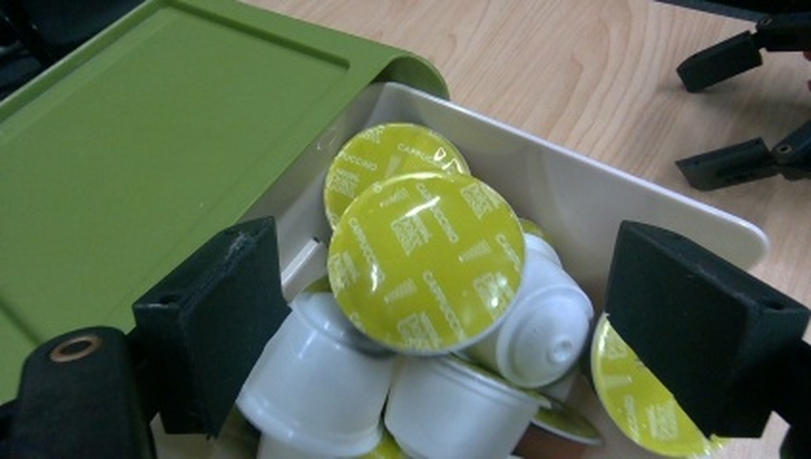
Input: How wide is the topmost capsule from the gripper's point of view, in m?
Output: 0.052
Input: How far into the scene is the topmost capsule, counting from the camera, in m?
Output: 0.110
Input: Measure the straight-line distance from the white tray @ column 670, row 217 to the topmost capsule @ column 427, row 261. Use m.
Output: 0.073
